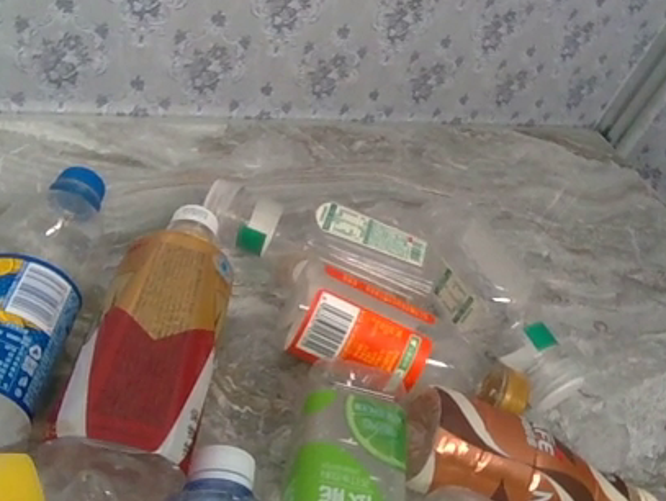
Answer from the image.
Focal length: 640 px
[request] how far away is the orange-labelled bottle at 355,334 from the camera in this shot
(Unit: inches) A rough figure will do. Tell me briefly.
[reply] Around 15 in.
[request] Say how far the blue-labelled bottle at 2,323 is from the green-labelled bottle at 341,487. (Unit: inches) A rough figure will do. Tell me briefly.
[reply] 7 in or so.
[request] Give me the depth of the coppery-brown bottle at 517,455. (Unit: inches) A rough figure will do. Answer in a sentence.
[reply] The depth is 13 in.
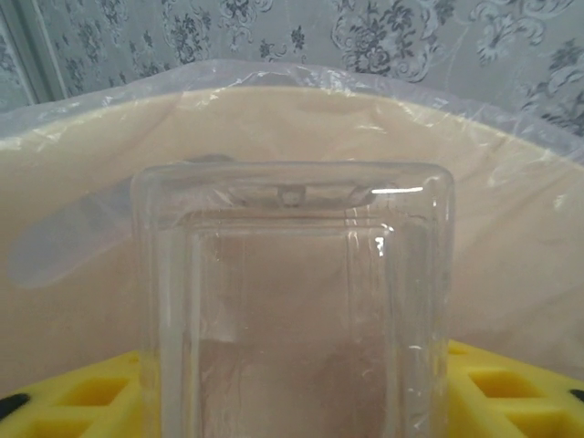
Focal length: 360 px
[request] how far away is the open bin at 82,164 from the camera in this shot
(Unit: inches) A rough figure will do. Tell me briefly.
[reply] Around 4 in.
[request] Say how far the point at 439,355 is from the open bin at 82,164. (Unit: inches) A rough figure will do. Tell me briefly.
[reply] 4 in or so.
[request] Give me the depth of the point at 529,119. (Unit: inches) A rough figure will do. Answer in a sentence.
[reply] The depth is 7 in.
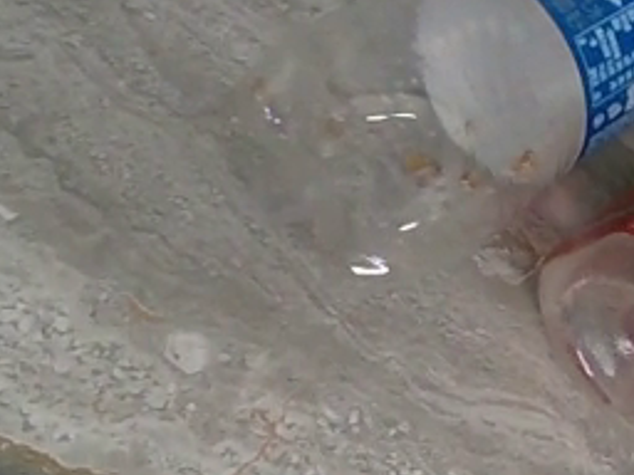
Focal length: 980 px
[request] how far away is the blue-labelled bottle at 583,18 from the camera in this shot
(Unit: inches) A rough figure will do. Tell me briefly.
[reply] Around 9 in.
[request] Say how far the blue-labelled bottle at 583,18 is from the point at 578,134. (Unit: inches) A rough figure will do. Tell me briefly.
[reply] 1 in or so.
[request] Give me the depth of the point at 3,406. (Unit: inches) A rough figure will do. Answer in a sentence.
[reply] The depth is 9 in.
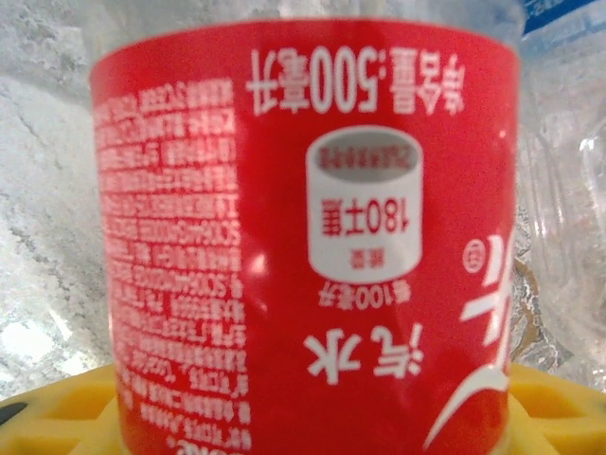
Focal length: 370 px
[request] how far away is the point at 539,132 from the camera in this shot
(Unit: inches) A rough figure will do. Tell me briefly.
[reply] Around 4 in.
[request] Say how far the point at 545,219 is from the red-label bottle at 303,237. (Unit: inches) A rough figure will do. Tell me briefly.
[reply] 4 in or so.
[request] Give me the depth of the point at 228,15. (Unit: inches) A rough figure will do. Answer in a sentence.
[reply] The depth is 3 in.
